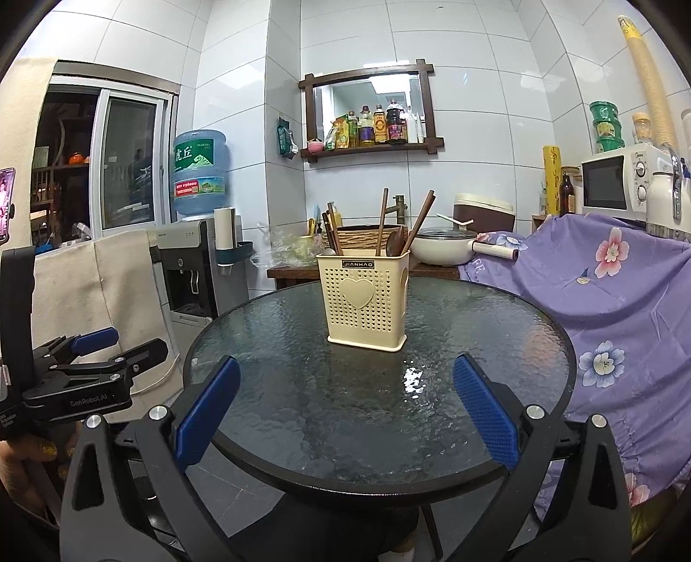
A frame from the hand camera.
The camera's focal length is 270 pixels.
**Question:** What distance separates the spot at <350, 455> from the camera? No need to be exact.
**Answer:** approximately 222mm

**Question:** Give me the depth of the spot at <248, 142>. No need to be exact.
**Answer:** approximately 1073mm

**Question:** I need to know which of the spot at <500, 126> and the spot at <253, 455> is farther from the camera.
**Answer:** the spot at <500, 126>

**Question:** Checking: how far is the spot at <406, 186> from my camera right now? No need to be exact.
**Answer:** approximately 1326mm

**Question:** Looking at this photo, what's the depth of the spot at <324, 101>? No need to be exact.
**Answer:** approximately 1317mm

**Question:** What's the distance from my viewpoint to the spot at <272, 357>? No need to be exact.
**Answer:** approximately 425mm

